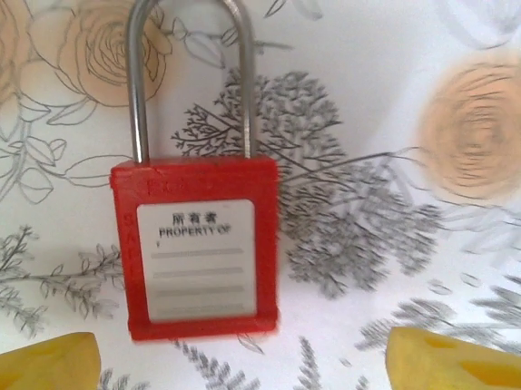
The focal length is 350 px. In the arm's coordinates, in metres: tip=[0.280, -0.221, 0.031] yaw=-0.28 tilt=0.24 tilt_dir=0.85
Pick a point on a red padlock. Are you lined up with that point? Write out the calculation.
Red padlock: at (199, 243)
Going straight down, the gripper lands at: (240, 347)
Offset right in the image ≈ -0.009 m
Offset up in the image ≈ 0.030 m
Image right, in the arm's axes = (cos(yaw), sin(yaw)) = (cos(-0.28), sin(-0.28)) = (0.961, -0.276)
Image up, in the arm's axes = (-sin(yaw), cos(yaw)) = (0.276, 0.961)
Move = offset right * image right + offset up * image up = -0.009 * (0.961, -0.276) + 0.030 * (0.276, 0.961) = (0.000, 0.031) m
Target = tip + move = (0.280, -0.221) + (0.000, 0.031) = (0.280, -0.190) m
Distance to move = sqrt(0.000^2 + 0.031^2) = 0.031 m
Lined up (within 0.02 m)? 0.031 >= 0.02, so no
